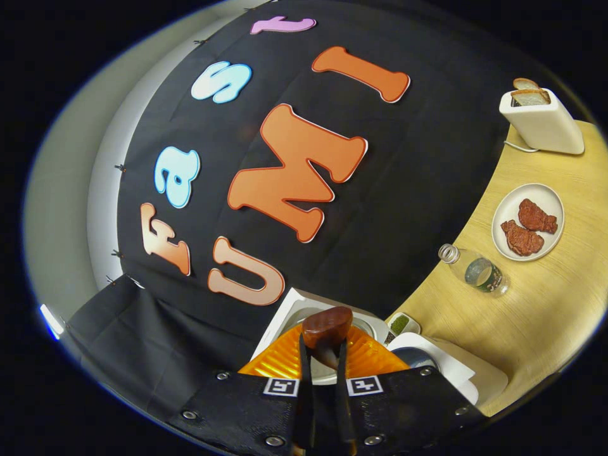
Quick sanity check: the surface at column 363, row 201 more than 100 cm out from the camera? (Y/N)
N
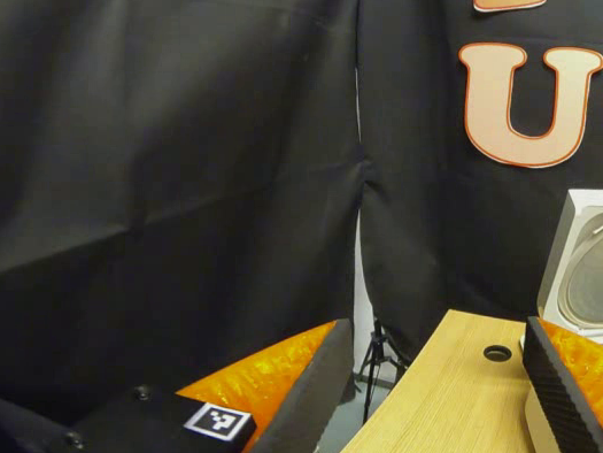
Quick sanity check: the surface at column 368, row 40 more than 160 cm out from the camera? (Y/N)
N
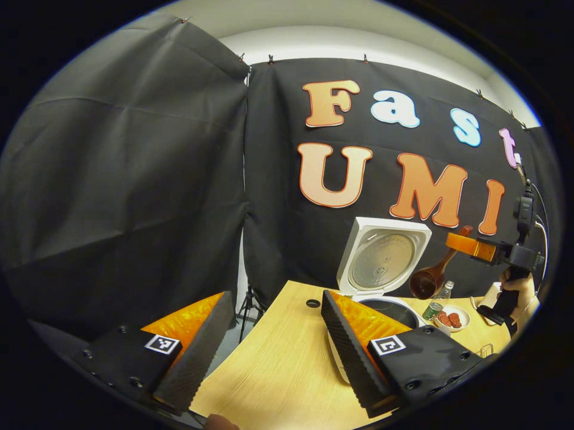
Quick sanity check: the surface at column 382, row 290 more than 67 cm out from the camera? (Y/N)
N
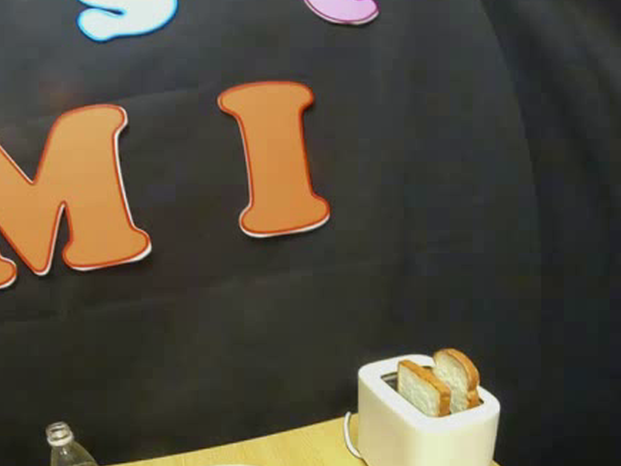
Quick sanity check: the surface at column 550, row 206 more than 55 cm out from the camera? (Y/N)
Y
